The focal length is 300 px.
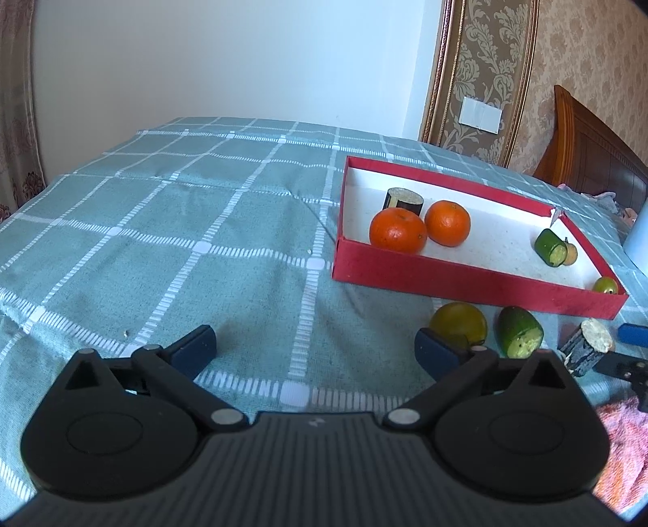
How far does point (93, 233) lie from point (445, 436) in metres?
0.28

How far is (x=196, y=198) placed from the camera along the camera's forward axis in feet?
0.92

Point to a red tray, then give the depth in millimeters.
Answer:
(445,279), 190 millimeters

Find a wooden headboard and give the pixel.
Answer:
(595, 158)

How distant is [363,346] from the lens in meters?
0.16

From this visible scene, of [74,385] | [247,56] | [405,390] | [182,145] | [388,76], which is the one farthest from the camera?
[388,76]

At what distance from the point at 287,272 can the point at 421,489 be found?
0.17 metres

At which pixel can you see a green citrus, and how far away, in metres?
[457, 324], 0.148 metres

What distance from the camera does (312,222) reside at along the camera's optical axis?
0.873 ft

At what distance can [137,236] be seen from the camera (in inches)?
8.62

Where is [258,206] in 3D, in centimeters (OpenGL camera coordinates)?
(-5.5, 4.8, -28.0)

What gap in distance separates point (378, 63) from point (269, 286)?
31.96 inches

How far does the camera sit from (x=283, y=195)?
303mm

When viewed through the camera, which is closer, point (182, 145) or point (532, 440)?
point (532, 440)

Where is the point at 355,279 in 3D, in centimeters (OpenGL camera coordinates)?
(2.7, -1.6, -20.3)

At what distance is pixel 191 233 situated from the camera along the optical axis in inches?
9.08

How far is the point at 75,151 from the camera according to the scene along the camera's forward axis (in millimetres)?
690

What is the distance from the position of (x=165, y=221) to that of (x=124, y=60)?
74.4 centimetres

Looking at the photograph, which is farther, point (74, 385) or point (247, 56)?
point (247, 56)

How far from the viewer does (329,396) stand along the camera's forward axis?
0.440ft
